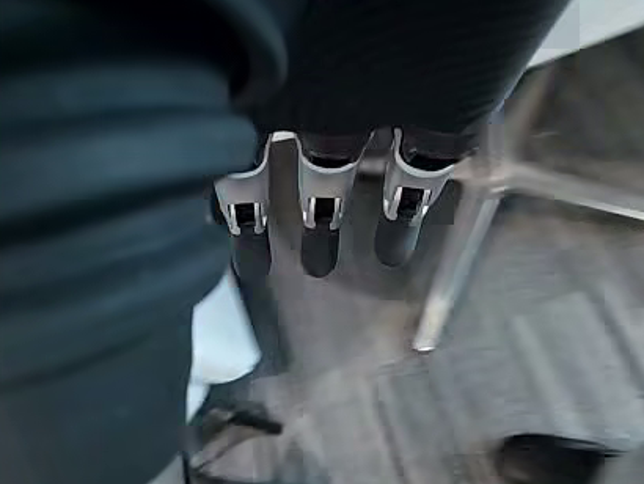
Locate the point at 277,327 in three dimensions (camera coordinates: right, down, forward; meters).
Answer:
(-0.071, 0.136, 0.733)

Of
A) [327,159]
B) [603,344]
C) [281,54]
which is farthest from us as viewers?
[603,344]

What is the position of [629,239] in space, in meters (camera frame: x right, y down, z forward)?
(0.360, 0.000, 0.585)

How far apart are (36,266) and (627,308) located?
0.64 metres

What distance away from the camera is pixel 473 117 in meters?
0.09

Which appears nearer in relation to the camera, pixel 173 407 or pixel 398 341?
pixel 173 407

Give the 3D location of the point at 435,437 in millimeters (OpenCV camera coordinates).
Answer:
(142, 245, 580)

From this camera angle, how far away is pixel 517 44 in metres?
0.07

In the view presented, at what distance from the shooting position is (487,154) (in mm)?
571

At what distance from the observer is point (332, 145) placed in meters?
0.12

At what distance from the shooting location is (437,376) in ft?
1.99

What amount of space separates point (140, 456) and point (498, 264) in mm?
621

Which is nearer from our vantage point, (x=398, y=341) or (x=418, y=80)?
(x=418, y=80)

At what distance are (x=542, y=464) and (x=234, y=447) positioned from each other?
1.384ft

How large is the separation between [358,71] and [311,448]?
647mm

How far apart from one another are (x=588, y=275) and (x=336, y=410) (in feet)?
1.17

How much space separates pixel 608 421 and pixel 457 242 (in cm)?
25.8

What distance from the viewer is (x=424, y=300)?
0.65 m

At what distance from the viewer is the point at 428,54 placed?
69 mm

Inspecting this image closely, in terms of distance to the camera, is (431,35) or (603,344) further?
(603,344)

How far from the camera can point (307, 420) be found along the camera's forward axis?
657 mm

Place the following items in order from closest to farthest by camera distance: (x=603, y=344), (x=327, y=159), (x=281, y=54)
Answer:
1. (x=281, y=54)
2. (x=327, y=159)
3. (x=603, y=344)

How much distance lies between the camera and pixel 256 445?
67.4 centimetres
